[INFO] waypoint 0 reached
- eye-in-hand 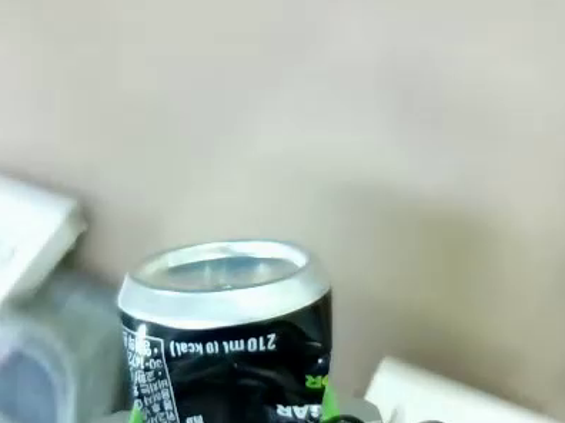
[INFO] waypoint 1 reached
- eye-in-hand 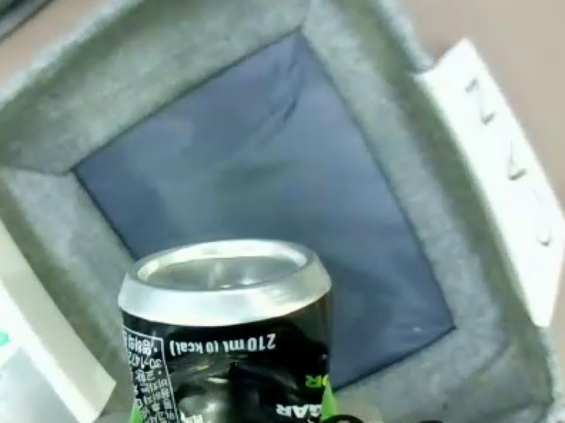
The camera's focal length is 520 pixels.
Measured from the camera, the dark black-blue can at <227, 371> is 10 cm away.
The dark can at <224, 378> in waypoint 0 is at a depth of 10 cm.
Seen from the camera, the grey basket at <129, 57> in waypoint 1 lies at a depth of 26 cm.
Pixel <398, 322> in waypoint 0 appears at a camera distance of 32 cm.
